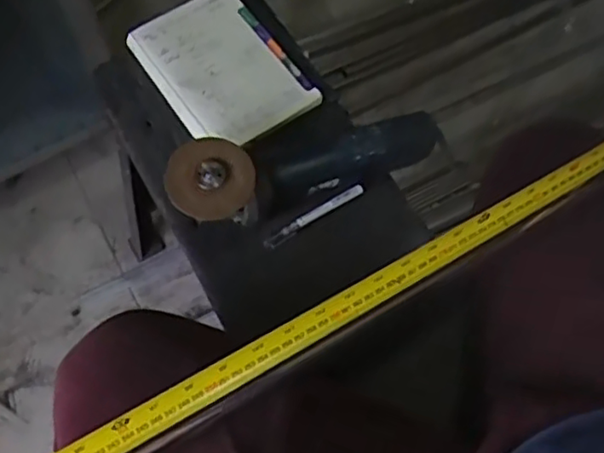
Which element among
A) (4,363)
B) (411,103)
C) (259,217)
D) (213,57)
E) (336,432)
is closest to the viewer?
(336,432)

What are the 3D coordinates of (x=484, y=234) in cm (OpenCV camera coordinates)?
(14.0, 0.6, 49.8)

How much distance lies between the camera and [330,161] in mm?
684

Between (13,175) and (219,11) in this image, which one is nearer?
(219,11)

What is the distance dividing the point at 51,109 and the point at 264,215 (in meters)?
0.552

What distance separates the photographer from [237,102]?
0.741 m

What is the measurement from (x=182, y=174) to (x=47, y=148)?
53.5 cm

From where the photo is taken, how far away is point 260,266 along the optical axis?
0.699m

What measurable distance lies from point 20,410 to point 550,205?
880 millimetres

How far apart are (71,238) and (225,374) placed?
2.560 feet

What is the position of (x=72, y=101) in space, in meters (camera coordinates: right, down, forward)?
(-0.377, -0.205, 1.036)

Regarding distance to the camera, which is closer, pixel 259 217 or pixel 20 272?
pixel 259 217

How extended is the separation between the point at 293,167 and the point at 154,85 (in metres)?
0.223

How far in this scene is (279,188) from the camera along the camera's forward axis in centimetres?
67.8

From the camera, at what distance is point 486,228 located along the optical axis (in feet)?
1.629

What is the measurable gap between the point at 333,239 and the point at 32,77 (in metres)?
0.630

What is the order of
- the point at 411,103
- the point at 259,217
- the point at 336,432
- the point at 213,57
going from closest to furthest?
the point at 336,432 < the point at 259,217 < the point at 213,57 < the point at 411,103

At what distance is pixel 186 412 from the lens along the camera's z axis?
407 mm

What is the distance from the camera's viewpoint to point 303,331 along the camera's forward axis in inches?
17.30

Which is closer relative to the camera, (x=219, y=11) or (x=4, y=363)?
(x=219, y=11)

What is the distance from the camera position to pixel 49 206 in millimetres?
1107

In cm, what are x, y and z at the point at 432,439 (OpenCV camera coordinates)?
(10.5, 17.2, 51.1)

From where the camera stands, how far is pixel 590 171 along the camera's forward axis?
0.531 metres
